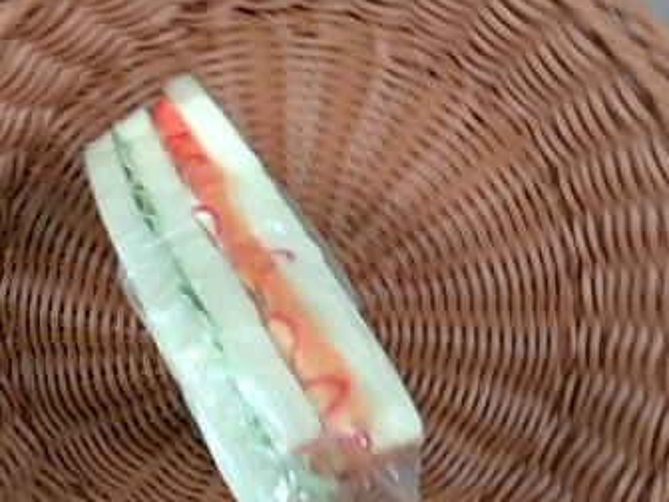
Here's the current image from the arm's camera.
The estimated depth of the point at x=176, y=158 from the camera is 23.7 cm.
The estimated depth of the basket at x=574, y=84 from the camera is 25.9 cm.
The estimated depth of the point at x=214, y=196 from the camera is 22.4 cm.
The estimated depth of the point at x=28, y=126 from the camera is 26.1 cm.
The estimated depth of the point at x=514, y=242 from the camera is 29.2 cm.
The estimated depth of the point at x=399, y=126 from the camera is 28.0 cm.
